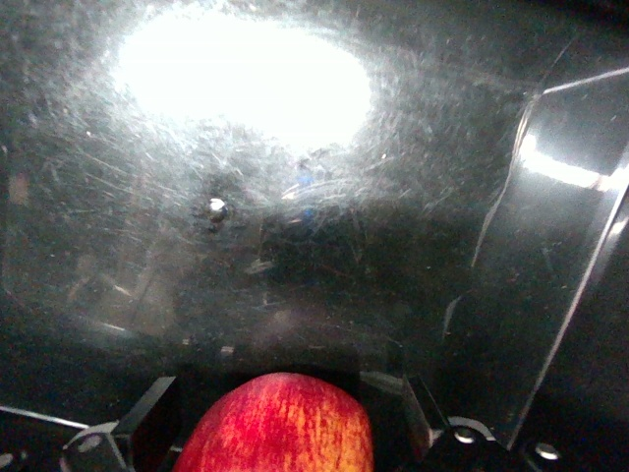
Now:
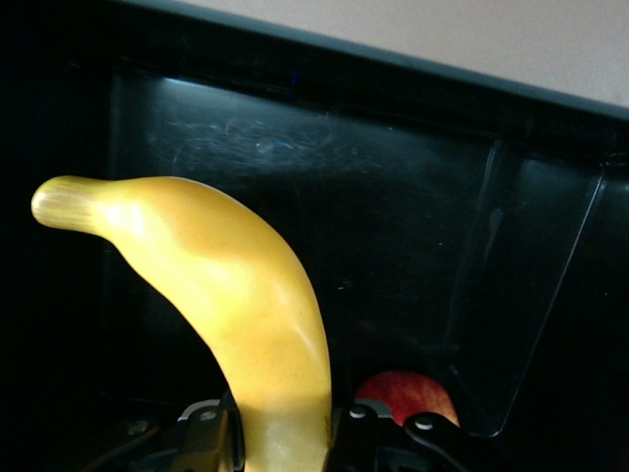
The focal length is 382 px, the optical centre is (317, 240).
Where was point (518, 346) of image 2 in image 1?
[514, 369]
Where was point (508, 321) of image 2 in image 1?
[499, 319]
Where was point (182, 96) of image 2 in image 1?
out of view
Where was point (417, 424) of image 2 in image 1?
on the gripper
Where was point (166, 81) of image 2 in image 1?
out of view
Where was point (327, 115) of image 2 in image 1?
out of view
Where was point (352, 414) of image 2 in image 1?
on the gripper
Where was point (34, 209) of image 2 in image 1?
out of view
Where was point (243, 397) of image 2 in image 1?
moved
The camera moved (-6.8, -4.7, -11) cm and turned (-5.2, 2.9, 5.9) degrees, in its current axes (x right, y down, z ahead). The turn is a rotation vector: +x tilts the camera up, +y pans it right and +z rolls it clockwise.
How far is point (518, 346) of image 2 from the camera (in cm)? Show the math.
Match in image 1: (514, 369)
Lens distortion: small
Without the rotation = (514, 369) rotated by (5.2, -2.9, -5.9) degrees = (496, 310)
Disparity in y = 310 - 346 = -36 px
Pixels from centre = 310 - 240 = 70 px
Depth = (focal length * move down - pixels from centre * move ahead) / disparity = (382 * (-4.7) - 70 * (-11)) / (-36) = (-1795.4 - (-770)) / (-36) = -1025.4 / (-36) = 28.5 cm
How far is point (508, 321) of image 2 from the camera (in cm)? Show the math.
Match in image 1: (499, 319)
Lens distortion: small
Without the rotation = (499, 319) rotated by (5.2, -2.9, -5.9) degrees = (479, 265)
Disparity in y = 265 - 321 = -56 px
Pixels from centre = 265 - 240 = 25 px
Depth = (focal length * move down - pixels from centre * move ahead) / disparity = (382 * (-4.7) - 25 * (-11)) / (-56) = (-1795.4 - (-275)) / (-56) = -1520.4 / (-56) = 27.2 cm
